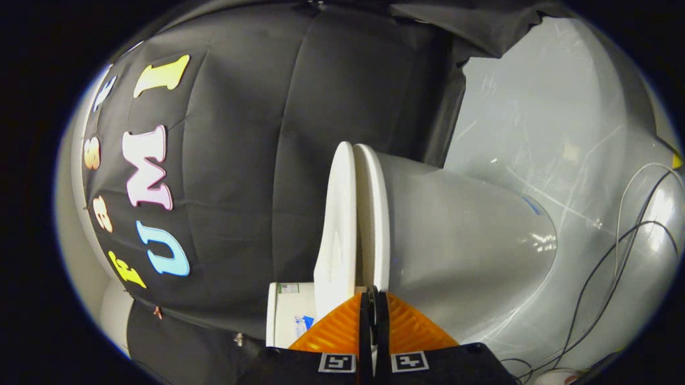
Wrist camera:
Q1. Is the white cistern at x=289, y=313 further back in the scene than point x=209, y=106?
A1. no

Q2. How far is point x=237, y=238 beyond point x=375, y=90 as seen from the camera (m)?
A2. 0.126 metres

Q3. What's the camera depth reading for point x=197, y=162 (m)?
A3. 0.649 metres

